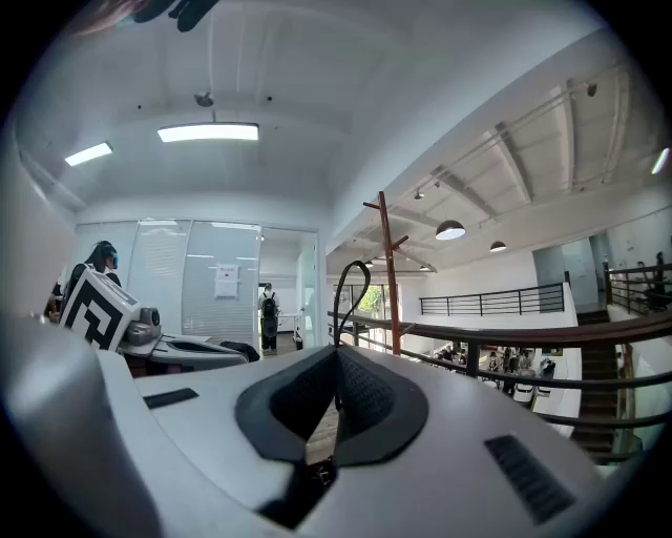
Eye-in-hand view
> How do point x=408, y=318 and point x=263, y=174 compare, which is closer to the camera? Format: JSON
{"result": "point x=263, y=174"}
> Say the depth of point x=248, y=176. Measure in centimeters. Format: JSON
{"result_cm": 240}
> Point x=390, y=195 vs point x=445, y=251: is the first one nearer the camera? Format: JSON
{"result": true}
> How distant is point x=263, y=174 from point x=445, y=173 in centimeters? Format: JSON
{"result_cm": 365}
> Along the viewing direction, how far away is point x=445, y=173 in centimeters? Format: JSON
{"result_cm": 266}
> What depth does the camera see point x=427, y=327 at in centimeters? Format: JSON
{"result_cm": 97}
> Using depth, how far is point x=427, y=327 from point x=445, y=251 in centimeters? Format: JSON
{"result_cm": 585}
